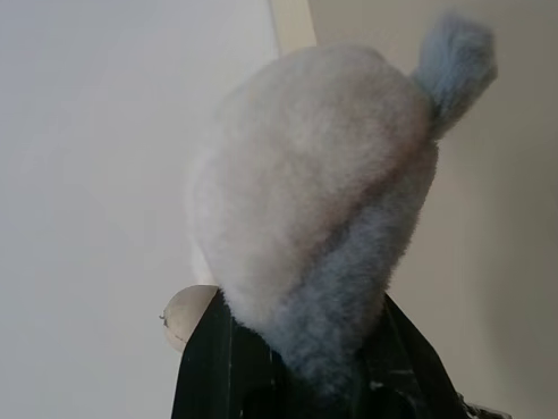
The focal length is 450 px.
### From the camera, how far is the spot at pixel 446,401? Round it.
About 6 centimetres.

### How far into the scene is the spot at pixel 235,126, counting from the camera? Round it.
About 7 centimetres.

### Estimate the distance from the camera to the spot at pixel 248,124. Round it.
About 7 centimetres.

